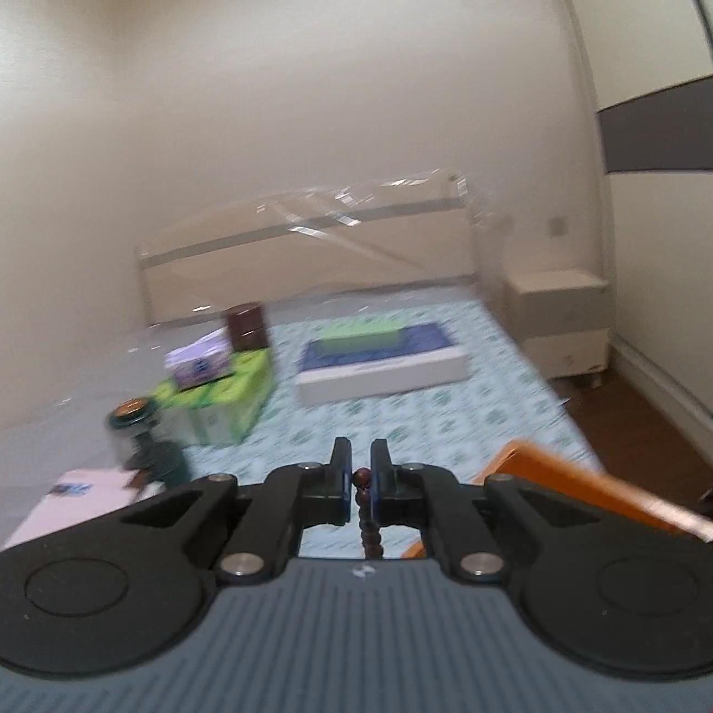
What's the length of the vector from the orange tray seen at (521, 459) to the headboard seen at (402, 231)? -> 139.1 cm
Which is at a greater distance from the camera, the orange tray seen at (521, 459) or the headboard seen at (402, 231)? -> the headboard
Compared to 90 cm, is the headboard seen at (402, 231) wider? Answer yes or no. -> no
